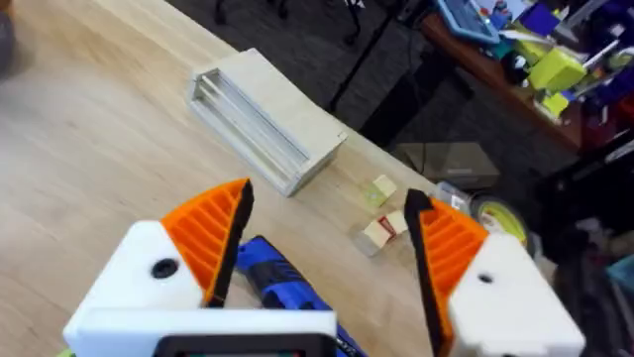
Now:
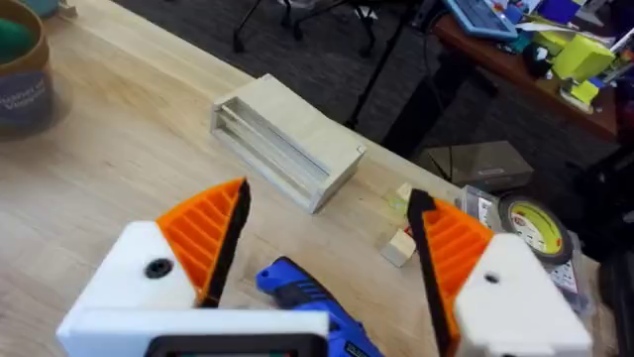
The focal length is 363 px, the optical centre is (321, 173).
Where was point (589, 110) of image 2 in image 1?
[558, 122]
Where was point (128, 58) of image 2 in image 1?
[102, 12]
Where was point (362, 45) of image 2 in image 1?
[347, 32]
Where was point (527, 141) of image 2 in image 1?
[496, 145]
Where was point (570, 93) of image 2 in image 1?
[542, 103]
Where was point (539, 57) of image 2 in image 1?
[517, 65]
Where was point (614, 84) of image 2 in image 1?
[582, 99]
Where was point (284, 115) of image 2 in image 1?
[267, 93]
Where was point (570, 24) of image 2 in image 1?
[548, 36]
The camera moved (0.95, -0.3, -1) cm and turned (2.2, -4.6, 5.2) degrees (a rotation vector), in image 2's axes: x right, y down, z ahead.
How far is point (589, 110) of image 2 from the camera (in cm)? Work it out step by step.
Same point in image 1: (558, 122)
Lens distortion: small
With the camera's turn undone = (558, 122) rotated by (-2.2, 4.6, -5.2) degrees = (595, 110)
Shift in x = 595 - 589 = 6 px, too small to triangulate
Depth by eye ≈ 115.9 cm
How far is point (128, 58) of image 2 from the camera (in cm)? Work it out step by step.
Same point in image 1: (102, 12)
Lens distortion: small
With the camera's turn undone = (102, 12) rotated by (-2.2, 4.6, -5.2) degrees = (131, 53)
Shift in y = 53 - 58 = -5 px, too small to triangulate
Depth by eye ≈ 53.4 cm
